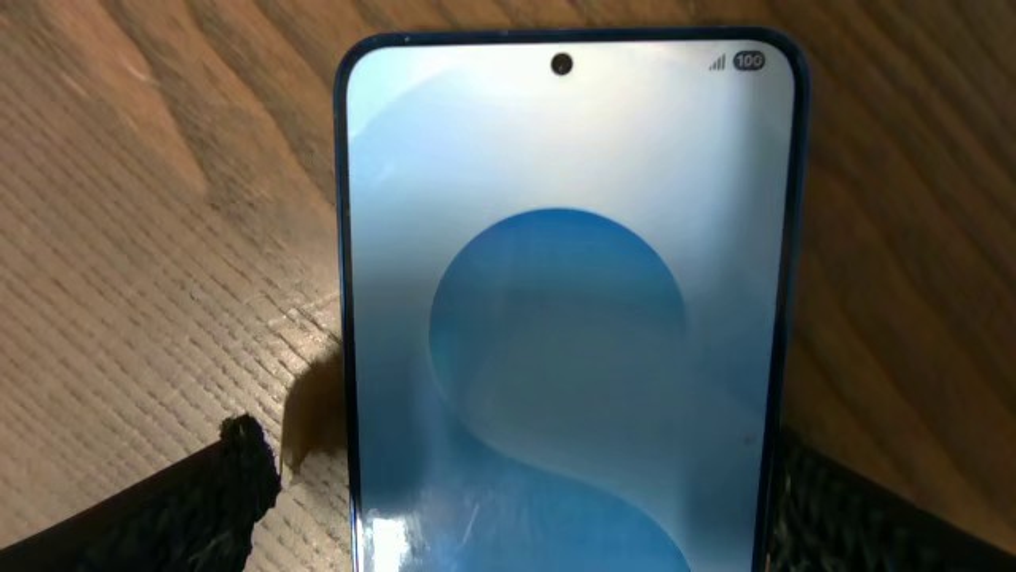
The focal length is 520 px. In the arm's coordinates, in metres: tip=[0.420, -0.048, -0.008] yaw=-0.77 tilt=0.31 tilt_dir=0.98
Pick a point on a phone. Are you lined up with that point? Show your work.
Phone: pixel (569, 164)
Where the gripper would land: (507, 469)
Gap right in the picture ≈ 0.010 m
Gap up in the picture ≈ 0.054 m
Picture right, in the arm's axes = (cos(yaw), sin(yaw)) = (cos(-0.77), sin(-0.77)) = (0.718, -0.696)
Picture up, in the arm's axes = (-sin(yaw), cos(yaw)) = (0.696, 0.718)
Move = gap right × picture right + gap up × picture up = 0.010 × (0.718, -0.696) + 0.054 × (0.696, 0.718) = (0.045, 0.032) m
Goal = tip + move = (0.420, -0.048) + (0.045, 0.032) = (0.465, -0.016) m
Distance to move = √(0.045² + 0.032²) = 0.055 m
Lined up (within 0.02 m)? 0.055 ≥ 0.02, so no
